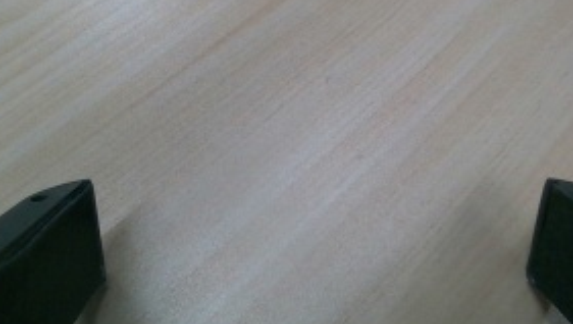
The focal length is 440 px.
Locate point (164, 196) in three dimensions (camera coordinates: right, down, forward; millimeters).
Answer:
(-29, 8, 105)

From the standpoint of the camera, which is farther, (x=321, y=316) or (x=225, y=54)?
(x=225, y=54)

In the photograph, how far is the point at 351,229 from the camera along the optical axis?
0.103 metres

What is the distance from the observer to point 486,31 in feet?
0.438

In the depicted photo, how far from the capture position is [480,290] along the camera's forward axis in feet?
0.321

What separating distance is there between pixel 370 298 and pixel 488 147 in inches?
1.99

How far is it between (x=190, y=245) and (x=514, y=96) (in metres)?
0.094

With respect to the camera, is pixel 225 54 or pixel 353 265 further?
pixel 225 54

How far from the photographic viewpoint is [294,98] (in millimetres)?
120

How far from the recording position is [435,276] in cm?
9.9

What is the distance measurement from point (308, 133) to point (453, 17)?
61mm

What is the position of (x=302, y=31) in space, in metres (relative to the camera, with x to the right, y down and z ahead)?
(0.005, -0.038, 0.131)

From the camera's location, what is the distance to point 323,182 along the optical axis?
0.356 ft

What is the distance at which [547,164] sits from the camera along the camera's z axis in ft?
0.371

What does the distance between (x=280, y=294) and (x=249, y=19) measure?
8.1 cm

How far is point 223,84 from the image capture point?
121mm

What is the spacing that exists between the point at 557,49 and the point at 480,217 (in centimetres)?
6.2

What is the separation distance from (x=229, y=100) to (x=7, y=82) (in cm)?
6.2

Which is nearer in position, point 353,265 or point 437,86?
point 353,265

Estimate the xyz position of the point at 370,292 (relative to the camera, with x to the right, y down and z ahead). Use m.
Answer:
(0.018, 0.028, 0.097)

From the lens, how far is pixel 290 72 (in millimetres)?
124
